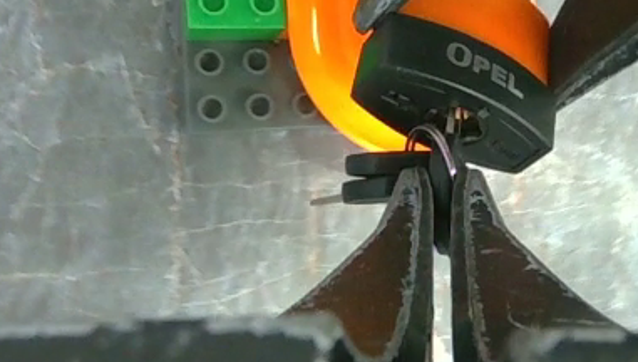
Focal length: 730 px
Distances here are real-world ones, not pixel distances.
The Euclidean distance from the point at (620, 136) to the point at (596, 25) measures 168 mm.
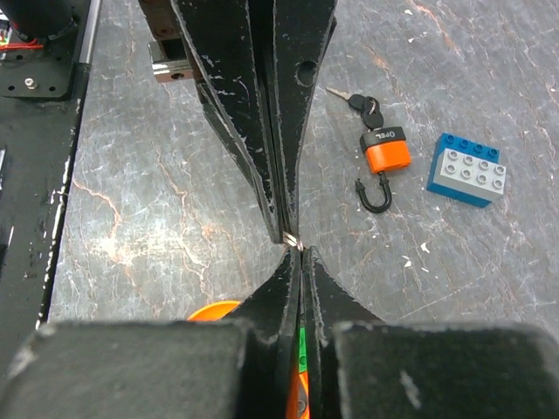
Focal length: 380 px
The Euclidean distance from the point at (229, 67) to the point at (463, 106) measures 390 mm.
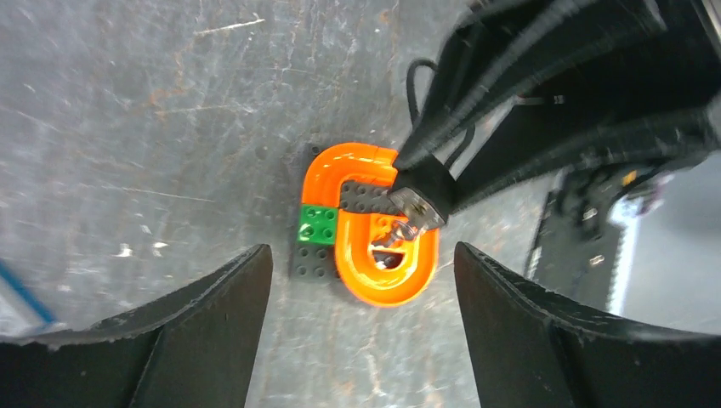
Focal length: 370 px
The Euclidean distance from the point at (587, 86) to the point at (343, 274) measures 218 mm.
